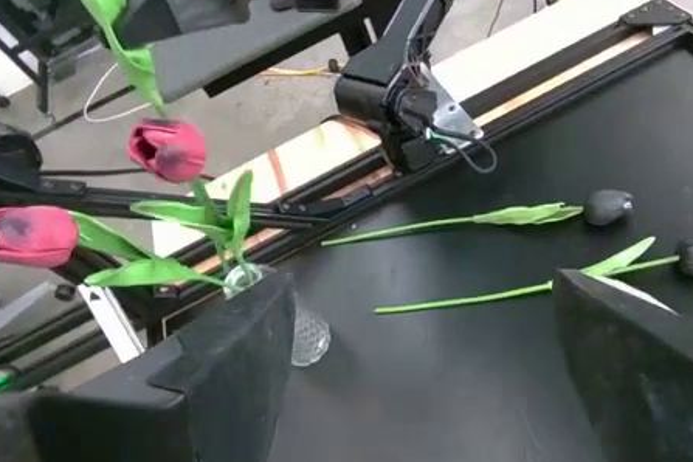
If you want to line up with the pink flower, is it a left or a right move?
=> Left
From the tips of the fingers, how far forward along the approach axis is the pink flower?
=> 15.8 cm
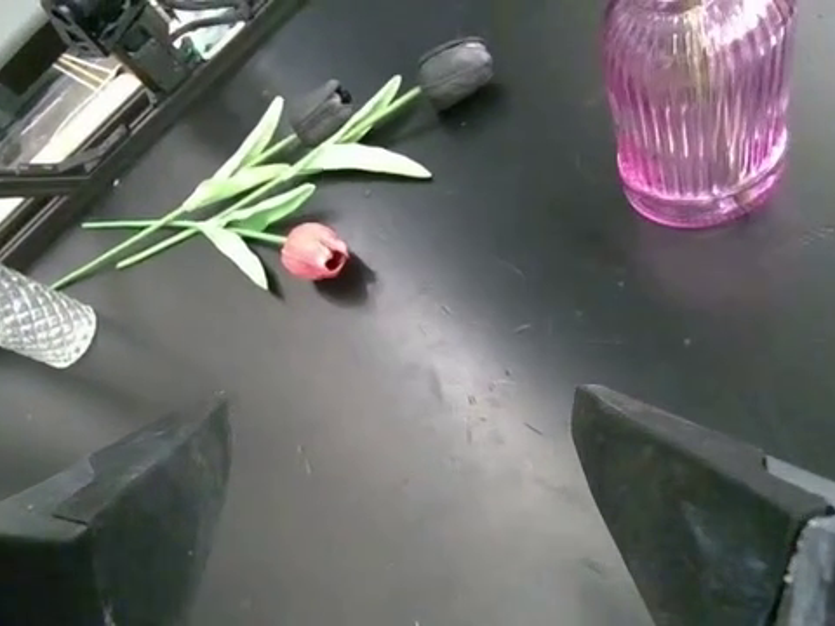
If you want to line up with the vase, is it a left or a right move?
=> Right
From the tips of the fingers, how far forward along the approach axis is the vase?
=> 11.8 cm
